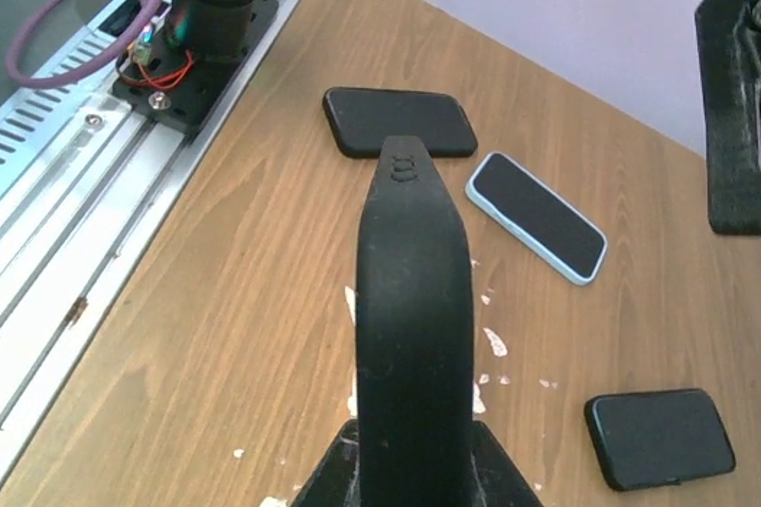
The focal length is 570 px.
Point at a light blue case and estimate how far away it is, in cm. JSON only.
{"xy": [474, 195], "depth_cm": 53.1}
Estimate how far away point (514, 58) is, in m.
0.702
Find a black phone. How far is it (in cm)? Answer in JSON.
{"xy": [657, 438], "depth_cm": 47.1}
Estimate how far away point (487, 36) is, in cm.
70.0
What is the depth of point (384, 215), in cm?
6.3
